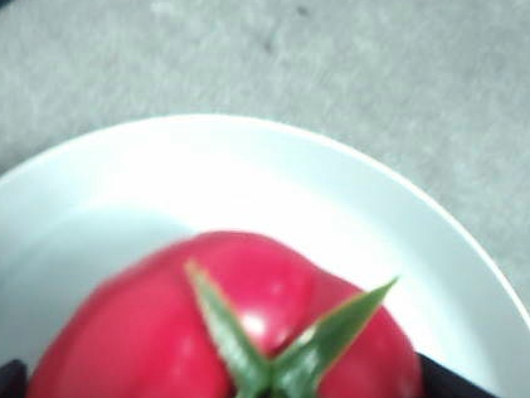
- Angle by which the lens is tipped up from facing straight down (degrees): 30
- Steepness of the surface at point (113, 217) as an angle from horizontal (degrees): 14
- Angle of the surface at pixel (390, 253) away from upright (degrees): 60
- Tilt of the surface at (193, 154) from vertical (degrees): 55
